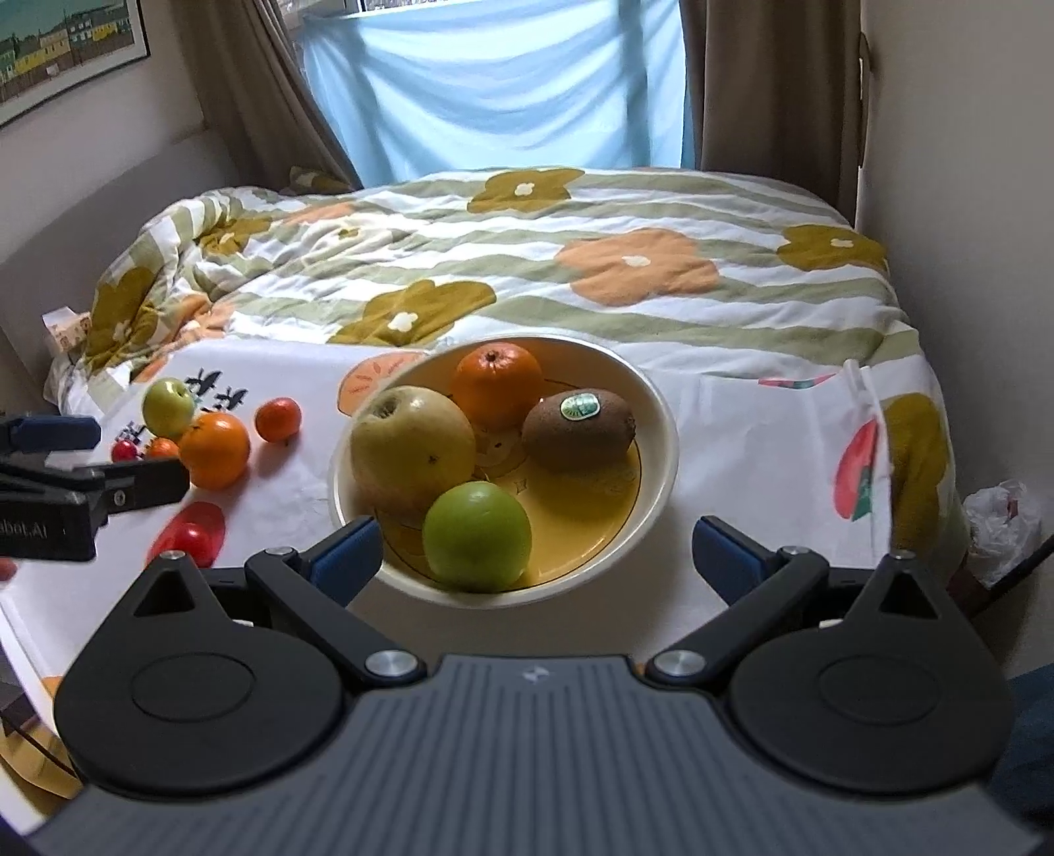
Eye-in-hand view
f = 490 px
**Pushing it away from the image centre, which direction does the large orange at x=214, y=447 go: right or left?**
left

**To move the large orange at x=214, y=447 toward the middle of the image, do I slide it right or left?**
right

